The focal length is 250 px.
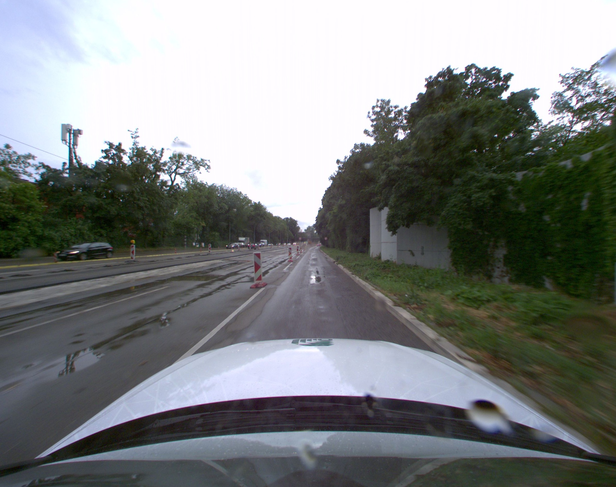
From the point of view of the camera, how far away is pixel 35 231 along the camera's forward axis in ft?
69.2

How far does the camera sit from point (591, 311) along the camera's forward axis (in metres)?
5.05

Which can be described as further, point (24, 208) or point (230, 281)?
point (24, 208)

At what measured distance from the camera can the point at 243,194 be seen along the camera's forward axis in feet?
235

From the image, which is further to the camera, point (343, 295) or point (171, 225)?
point (171, 225)

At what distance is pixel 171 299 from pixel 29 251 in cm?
2358

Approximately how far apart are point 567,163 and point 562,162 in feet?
6.92

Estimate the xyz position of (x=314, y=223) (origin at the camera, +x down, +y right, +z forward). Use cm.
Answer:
(-609, 187, 7936)

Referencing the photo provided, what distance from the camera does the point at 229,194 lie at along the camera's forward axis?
70.1m

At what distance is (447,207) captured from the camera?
30.3 ft

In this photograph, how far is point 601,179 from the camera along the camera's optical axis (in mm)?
5481

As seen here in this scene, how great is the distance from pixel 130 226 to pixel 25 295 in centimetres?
3630

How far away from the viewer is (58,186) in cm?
2554

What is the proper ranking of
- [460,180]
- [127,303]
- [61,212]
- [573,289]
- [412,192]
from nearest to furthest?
[127,303]
[573,289]
[460,180]
[412,192]
[61,212]

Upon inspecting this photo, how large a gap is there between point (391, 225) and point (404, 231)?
14.6 ft

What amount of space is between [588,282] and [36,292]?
1606 centimetres

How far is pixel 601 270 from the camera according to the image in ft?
20.5

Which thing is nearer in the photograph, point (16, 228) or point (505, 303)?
point (505, 303)

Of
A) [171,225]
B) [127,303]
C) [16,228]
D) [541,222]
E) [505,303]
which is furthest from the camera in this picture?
[171,225]

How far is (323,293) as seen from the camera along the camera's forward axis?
314 inches

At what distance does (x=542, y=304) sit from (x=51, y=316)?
33.6 feet

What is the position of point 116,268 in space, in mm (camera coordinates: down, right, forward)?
(1390, -10655, 13958)

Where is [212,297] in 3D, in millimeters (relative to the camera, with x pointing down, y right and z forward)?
(1555, -2792, 7329)
